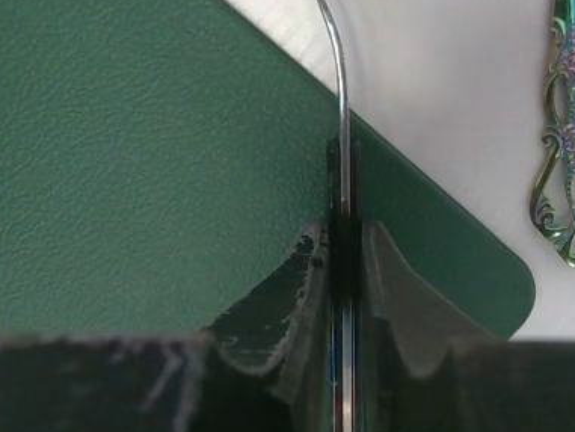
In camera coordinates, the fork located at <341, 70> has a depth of 14.9 centimeters.
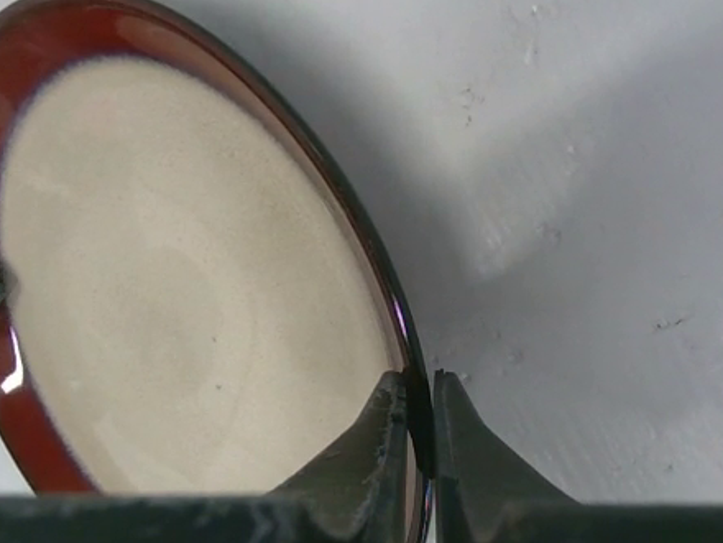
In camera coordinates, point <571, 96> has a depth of 12.9 centimeters.
